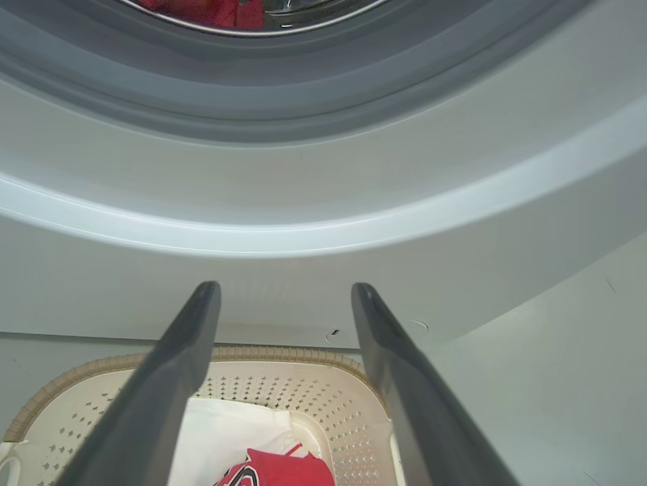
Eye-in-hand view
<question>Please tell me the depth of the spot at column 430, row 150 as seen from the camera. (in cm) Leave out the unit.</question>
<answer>16.4</answer>
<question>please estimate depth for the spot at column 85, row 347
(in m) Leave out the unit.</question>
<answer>0.324</answer>
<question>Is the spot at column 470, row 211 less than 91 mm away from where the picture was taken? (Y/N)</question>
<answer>N</answer>
